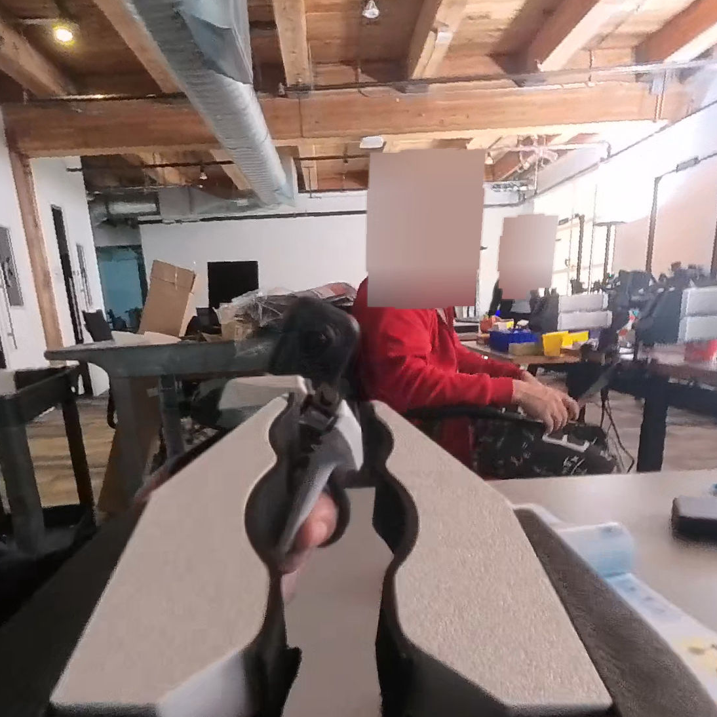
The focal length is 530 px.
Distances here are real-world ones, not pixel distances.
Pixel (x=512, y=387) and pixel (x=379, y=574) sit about 93 cm from each other.
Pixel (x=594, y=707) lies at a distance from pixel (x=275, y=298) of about 184 cm.
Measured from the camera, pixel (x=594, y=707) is 6 cm away.
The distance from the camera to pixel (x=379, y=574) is 44 cm.
